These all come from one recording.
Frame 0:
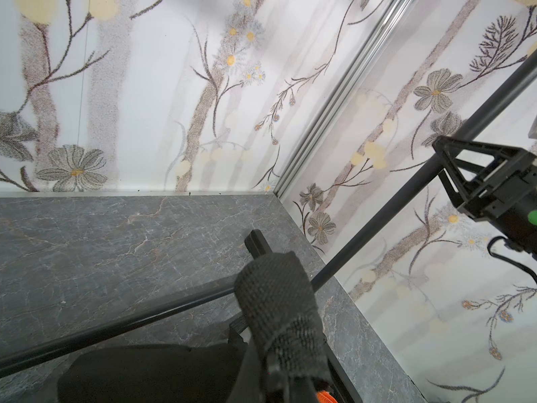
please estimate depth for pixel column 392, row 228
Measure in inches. Close to 24.1 in.
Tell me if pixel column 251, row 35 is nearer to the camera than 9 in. No
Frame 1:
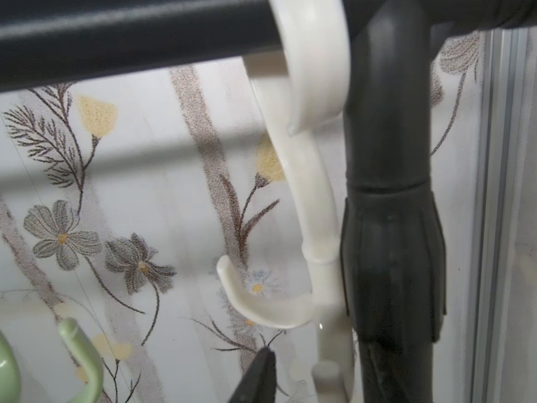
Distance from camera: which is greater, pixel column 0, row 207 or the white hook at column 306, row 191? That's pixel column 0, row 207.
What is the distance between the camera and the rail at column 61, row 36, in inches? The camera is 2.9 in from the rail at column 61, row 36.
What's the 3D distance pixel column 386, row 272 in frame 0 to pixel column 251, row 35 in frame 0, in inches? Somewhere around 25.5 in.
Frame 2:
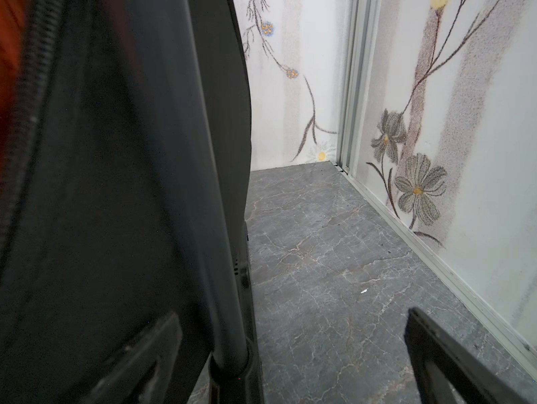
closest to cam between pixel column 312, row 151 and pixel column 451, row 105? Should be pixel column 451, row 105.
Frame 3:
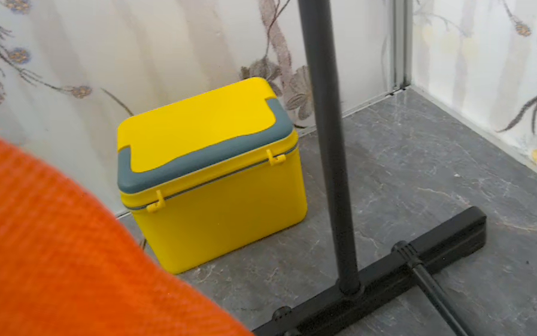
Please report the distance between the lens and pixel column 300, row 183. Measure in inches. It's about 21.7 in away.
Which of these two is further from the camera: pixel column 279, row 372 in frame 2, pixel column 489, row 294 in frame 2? That would be pixel column 489, row 294 in frame 2.
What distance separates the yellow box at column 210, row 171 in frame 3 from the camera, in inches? That's 19.2 in.
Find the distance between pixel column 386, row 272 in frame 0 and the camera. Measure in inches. Pixel column 386, row 272 in frame 0 sits about 24.8 in away.
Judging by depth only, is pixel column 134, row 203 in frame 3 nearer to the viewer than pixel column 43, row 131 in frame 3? Yes
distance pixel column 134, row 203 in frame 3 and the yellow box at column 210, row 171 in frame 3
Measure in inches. Roughly 3.5 in.
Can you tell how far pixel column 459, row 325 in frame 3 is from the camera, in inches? Around 16.5 in.
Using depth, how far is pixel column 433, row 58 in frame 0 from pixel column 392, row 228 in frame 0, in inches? Somewhere around 16.1 in.
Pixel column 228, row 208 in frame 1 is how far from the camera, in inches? It's roughly 17.8 in from the lens.
